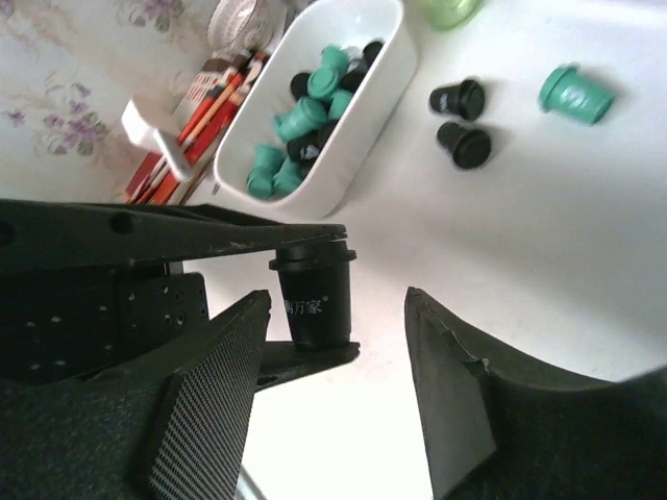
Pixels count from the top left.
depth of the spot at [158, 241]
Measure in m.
0.142 meters
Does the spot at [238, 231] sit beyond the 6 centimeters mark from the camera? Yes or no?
yes
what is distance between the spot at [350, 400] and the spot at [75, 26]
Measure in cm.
62.9 centimeters
